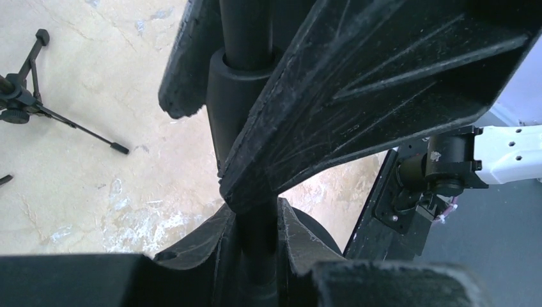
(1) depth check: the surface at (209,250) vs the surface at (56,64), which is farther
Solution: surface at (56,64)
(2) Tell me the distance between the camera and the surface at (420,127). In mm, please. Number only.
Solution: 78
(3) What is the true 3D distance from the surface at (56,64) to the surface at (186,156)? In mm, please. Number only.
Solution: 212
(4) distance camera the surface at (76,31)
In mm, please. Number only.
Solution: 385
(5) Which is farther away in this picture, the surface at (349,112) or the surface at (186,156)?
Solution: surface at (186,156)
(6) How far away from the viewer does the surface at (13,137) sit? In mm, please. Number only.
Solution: 335
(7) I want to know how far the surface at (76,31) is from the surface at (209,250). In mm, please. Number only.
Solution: 453
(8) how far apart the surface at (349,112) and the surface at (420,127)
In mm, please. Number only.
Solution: 25
